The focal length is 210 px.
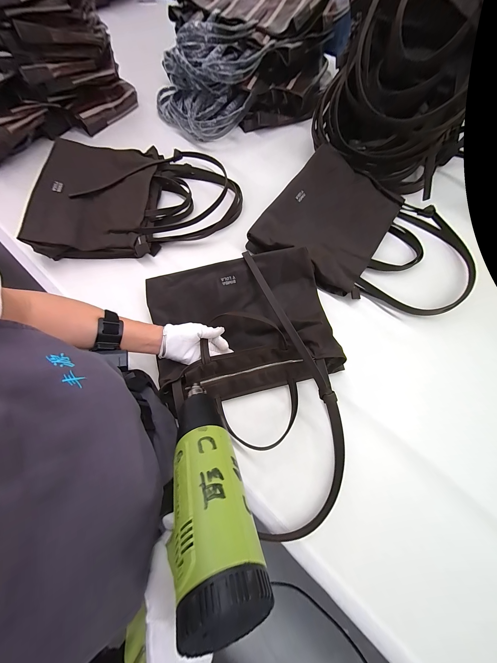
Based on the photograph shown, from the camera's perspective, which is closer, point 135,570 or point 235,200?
point 135,570

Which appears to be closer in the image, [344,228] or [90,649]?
[90,649]

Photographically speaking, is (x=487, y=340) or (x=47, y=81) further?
(x=47, y=81)

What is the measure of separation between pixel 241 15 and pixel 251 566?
1.39m

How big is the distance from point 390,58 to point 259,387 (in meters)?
0.87

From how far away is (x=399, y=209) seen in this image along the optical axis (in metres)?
0.57

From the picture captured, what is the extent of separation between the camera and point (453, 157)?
64.5 centimetres

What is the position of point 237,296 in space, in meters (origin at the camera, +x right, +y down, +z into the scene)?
(-0.025, -0.079, 0.481)

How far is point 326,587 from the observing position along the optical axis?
335mm

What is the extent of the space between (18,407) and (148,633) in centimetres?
20.7

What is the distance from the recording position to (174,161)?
0.67m

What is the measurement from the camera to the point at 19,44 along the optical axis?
1.760ft

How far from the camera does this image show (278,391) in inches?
17.34

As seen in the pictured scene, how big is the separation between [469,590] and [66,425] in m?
0.62

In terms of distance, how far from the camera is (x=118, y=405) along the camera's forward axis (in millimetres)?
221

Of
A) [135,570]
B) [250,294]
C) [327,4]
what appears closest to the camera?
[135,570]

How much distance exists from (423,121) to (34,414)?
2.974 ft

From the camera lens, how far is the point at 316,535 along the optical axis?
0.35 meters

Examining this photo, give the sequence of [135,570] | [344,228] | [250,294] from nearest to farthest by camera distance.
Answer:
[135,570] → [250,294] → [344,228]

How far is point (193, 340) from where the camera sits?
0.43m

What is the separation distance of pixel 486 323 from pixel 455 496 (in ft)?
1.25

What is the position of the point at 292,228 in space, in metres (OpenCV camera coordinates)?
(0.111, -0.263, 0.545)

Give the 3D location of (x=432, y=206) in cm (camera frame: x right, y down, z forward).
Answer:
(46.9, -31.9, 54.5)
